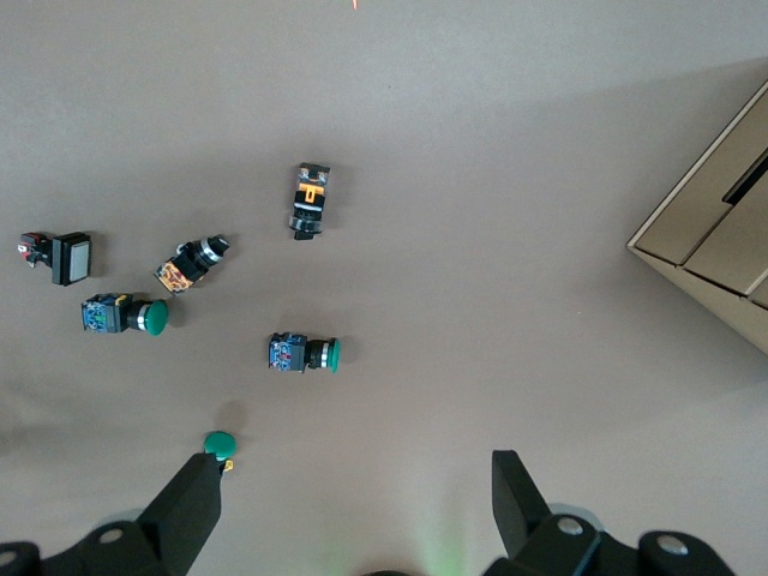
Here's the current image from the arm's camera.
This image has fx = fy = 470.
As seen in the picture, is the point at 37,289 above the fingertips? Yes.
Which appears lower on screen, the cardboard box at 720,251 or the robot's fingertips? The robot's fingertips are lower in the photo.
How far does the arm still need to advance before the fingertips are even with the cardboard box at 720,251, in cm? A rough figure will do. 25cm forward.
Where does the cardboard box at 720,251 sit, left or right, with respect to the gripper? Right, that's it.
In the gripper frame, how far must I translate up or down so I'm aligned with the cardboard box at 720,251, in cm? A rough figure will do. Move the gripper 6cm up.
